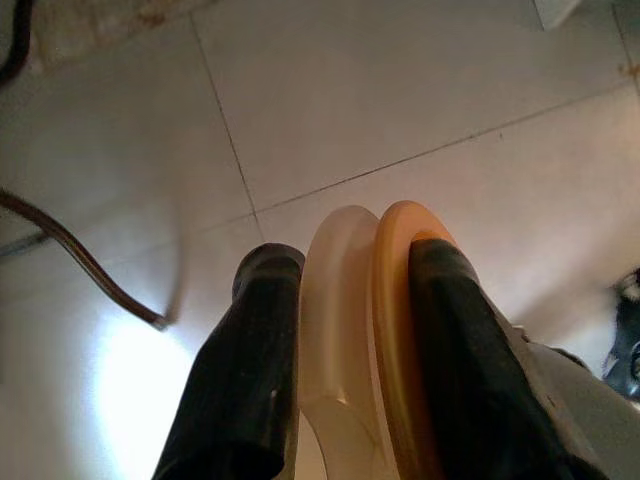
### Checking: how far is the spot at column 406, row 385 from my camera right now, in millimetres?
About 65 mm.

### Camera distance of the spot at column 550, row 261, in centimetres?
About 60.2 cm from the camera.

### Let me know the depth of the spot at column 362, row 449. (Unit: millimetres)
It's roughly 72 mm from the lens.

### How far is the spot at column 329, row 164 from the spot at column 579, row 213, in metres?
That's roughly 0.380 m.

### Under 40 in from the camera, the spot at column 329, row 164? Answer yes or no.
Yes

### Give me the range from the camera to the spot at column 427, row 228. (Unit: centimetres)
10.6 cm from the camera.

